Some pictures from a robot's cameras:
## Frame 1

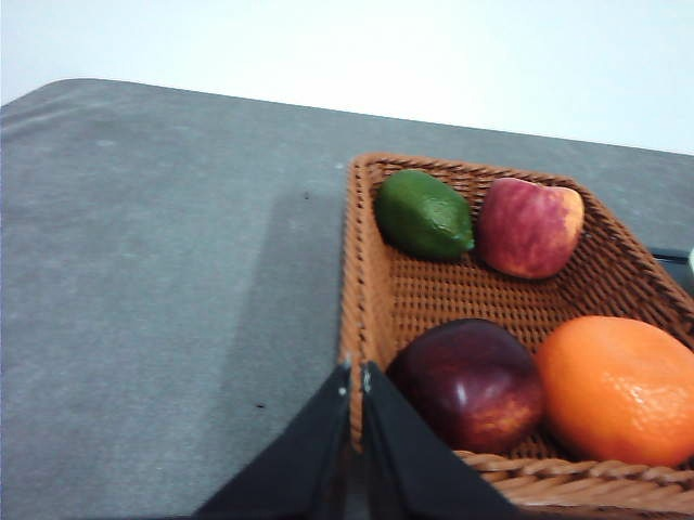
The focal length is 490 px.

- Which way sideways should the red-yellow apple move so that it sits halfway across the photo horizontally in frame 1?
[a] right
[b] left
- [b] left
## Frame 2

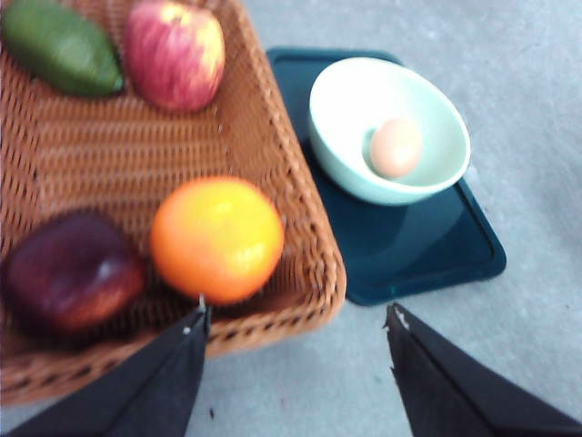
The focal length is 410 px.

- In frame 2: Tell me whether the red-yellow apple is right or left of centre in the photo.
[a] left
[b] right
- [a] left
